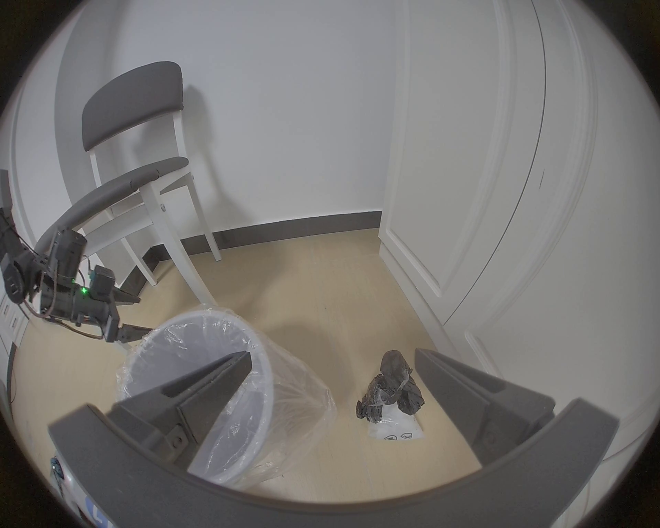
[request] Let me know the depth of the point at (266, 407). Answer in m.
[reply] 0.140 m
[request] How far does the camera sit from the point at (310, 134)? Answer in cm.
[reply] 56.0 cm
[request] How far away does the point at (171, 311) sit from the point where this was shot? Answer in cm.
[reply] 48.9 cm
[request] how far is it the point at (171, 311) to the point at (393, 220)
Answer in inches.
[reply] 32.3 in
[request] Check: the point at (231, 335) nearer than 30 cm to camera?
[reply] yep
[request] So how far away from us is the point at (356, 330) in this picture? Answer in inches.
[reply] 18.4 in
